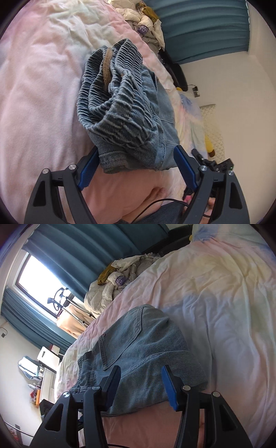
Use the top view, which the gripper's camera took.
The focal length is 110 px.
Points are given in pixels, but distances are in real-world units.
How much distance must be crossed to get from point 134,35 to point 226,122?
145.6 centimetres

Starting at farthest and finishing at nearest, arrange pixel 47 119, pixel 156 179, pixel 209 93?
pixel 209 93 > pixel 156 179 > pixel 47 119

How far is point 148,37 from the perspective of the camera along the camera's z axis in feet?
2.549

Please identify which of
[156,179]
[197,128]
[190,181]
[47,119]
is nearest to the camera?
[190,181]

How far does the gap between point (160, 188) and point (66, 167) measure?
0.293 metres

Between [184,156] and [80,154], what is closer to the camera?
[184,156]

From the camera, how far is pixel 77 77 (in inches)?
5.63

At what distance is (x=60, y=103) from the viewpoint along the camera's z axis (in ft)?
0.365

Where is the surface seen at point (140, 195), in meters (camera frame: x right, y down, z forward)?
(0.006, 0.194, 0.213)

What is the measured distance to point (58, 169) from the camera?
0.281 feet

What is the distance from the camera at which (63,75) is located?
118 millimetres

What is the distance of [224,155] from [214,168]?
4.040 ft

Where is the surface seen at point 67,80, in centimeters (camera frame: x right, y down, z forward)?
(-10.5, -5.6, 12.6)

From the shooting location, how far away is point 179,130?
69.6cm

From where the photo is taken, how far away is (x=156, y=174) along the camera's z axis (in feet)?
0.962

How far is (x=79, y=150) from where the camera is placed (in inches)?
4.83

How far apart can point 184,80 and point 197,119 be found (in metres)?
0.854

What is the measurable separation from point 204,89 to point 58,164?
5.804 ft

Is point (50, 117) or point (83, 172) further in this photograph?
point (50, 117)

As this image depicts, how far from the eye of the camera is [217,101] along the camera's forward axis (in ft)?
3.927

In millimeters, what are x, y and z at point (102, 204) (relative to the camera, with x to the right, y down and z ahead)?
(-57, 141, 121)

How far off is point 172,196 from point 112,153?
44.9 cm

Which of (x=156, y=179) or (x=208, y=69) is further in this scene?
(x=208, y=69)
